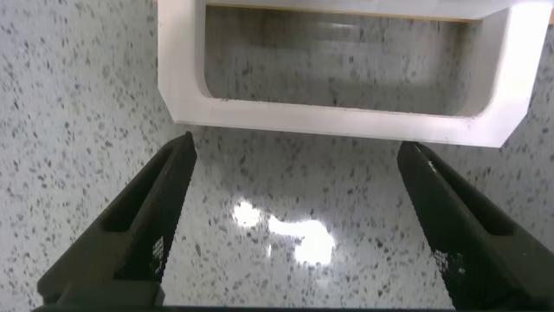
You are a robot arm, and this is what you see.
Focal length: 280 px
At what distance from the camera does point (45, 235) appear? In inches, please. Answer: 6.7 inches
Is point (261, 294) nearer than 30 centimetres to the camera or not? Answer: Yes
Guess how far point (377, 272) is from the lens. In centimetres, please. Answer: 16.7 centimetres
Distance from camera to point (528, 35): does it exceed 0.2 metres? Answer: No
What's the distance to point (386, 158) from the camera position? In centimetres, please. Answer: 15.5 centimetres
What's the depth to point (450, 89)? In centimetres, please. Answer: 14.8 centimetres
